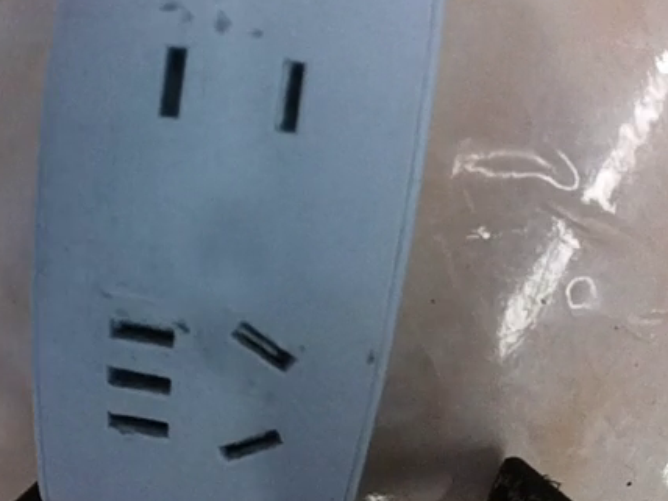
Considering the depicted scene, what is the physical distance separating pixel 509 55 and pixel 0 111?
0.284ft

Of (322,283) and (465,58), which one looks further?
(465,58)

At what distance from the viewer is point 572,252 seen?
3.61 inches

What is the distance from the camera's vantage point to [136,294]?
0.196 feet

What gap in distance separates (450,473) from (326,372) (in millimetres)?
53

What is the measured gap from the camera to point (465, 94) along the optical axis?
85 mm

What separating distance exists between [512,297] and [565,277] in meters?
0.011

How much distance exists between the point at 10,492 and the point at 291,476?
2.95 inches

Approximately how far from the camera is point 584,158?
8.8 cm

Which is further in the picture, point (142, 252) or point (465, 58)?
point (465, 58)

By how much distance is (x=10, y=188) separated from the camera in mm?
84

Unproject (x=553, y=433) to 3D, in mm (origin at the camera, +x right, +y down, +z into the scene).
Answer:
(44, 36, 100)

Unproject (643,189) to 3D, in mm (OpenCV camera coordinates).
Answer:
(57, -10, 90)

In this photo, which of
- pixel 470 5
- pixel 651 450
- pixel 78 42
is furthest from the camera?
pixel 651 450

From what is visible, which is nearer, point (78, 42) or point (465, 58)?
point (78, 42)

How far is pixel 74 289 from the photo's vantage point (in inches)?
2.32

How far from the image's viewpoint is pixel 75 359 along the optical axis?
0.061 m

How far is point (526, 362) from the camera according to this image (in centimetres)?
9.6

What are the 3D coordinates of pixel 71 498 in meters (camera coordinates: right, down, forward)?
(-0.036, 0.035, 0.065)

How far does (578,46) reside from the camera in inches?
3.30

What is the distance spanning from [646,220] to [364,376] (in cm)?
6.4

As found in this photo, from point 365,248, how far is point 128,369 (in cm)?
3.1

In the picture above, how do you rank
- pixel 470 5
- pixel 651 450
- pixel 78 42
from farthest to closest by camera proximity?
pixel 651 450, pixel 470 5, pixel 78 42
